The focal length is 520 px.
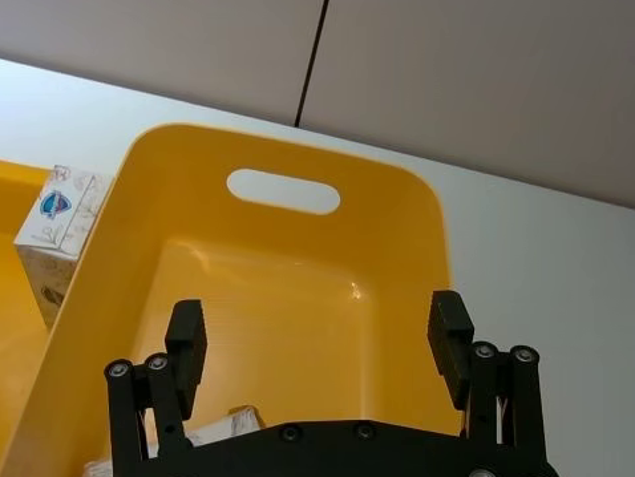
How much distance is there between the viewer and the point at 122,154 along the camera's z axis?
0.452m

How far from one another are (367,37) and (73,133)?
264 mm

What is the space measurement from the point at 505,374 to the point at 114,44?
44.7cm

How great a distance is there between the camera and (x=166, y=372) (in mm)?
149

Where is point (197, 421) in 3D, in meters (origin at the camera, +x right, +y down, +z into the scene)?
(-0.079, 0.120, 0.334)

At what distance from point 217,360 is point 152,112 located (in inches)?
10.04

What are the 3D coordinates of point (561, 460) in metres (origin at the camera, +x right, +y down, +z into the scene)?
(0.182, 0.166, 0.389)

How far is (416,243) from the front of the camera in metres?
0.352

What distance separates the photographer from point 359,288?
42.3 centimetres

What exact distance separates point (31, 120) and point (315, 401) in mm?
343

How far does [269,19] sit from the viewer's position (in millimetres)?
429

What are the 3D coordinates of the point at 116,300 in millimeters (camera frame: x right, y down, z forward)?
(-125, 39, 318)

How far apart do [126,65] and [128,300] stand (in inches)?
9.86

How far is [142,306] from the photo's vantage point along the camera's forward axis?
366mm

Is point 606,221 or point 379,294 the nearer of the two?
point 379,294

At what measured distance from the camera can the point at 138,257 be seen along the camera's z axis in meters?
0.357

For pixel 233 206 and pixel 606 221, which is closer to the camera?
pixel 233 206

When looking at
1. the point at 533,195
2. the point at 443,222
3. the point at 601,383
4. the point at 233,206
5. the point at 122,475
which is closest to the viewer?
the point at 122,475

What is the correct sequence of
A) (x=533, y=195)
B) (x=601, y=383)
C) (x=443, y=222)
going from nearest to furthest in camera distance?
(x=443, y=222) → (x=601, y=383) → (x=533, y=195)

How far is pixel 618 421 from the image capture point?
420 mm

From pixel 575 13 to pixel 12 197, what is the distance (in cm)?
42.1

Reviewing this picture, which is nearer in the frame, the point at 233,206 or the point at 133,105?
the point at 233,206

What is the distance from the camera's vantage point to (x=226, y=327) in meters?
0.377
